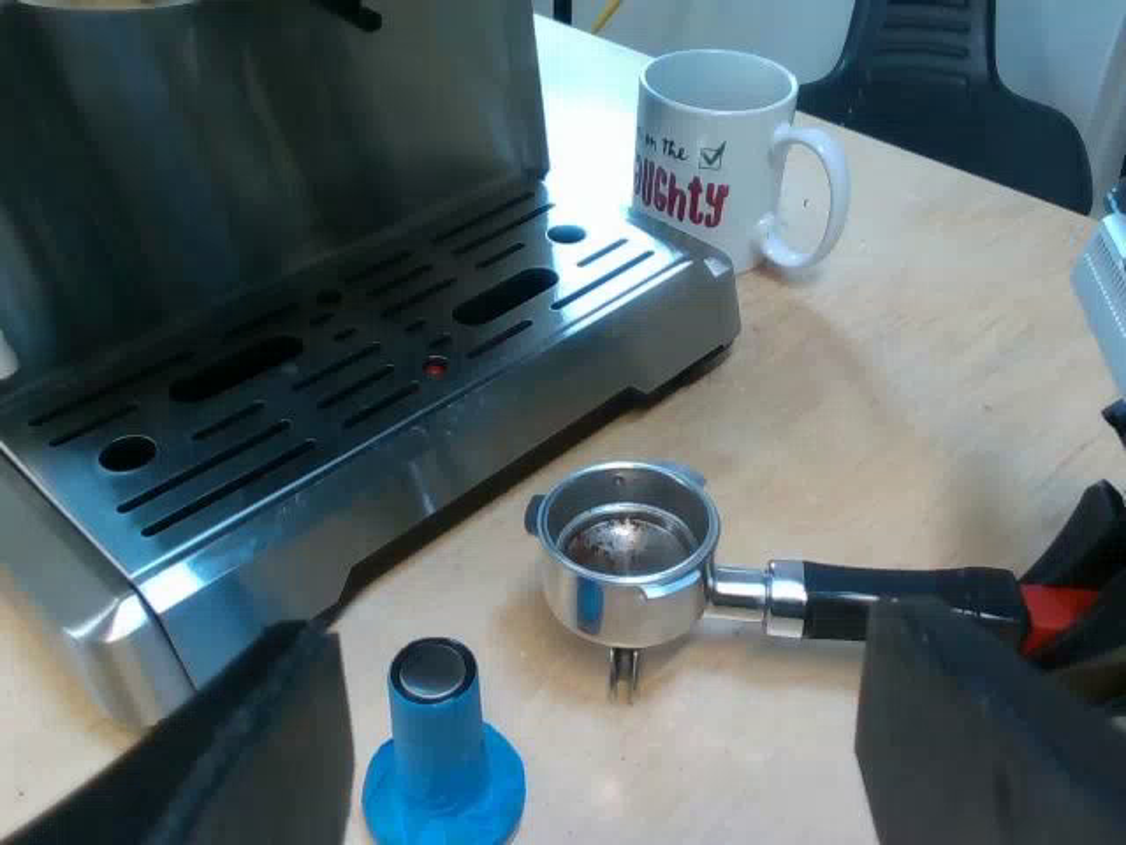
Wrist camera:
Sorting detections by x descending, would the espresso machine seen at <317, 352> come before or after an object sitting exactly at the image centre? after
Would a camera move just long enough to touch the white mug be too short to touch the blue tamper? no
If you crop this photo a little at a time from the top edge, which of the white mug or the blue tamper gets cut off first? the white mug
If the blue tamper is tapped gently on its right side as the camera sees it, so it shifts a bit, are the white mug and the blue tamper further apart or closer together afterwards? further apart
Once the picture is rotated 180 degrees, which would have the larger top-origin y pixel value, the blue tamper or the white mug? the white mug
